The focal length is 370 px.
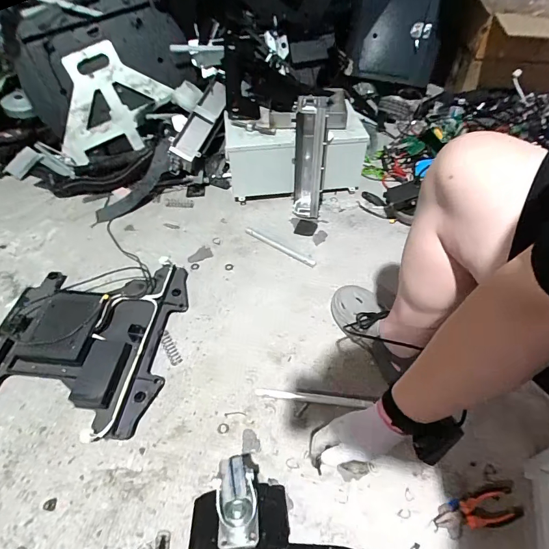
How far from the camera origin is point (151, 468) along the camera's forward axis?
2.404 feet

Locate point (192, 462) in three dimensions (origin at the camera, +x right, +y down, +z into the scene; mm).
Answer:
(-163, 377, 738)

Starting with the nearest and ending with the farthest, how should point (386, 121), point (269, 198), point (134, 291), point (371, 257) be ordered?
point (134, 291) < point (371, 257) < point (269, 198) < point (386, 121)

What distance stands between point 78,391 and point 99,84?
965 mm

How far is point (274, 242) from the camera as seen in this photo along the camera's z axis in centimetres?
111.1

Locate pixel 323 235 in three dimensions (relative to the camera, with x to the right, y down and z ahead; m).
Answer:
(0.151, -0.121, 1.125)

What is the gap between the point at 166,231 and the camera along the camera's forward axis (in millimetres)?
1142

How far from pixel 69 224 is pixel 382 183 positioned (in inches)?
40.31

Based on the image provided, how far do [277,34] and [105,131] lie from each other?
0.667 metres

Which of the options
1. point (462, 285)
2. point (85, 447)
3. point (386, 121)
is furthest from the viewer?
point (386, 121)

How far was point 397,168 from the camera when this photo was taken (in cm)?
128.5

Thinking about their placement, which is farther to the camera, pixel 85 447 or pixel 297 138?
pixel 297 138

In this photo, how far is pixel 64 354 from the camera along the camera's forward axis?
2.684 feet

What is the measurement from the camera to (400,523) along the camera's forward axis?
665mm

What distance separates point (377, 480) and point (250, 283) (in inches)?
21.83

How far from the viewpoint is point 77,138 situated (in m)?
1.234

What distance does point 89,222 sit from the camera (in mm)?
1145

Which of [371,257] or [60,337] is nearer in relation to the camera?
[60,337]

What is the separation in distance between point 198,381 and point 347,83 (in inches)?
51.94

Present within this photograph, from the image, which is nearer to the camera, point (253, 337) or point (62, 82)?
point (253, 337)

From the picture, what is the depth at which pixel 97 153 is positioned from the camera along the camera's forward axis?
1.266 m

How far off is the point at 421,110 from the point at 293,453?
131.9cm

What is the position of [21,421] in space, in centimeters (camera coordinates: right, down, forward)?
(-54.0, 31.5, 79.0)
